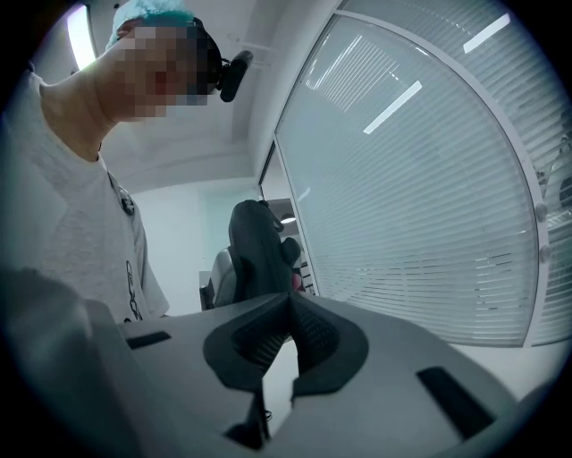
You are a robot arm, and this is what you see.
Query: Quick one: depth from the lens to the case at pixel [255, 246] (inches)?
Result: roughly 4.8in
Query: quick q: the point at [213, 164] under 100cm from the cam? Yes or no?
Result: no
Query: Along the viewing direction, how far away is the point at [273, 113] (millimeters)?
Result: roughly 1094mm
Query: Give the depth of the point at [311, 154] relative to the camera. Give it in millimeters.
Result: roughly 762mm
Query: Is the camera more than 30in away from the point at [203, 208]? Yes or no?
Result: yes
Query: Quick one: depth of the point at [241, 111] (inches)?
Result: roughly 68.3in
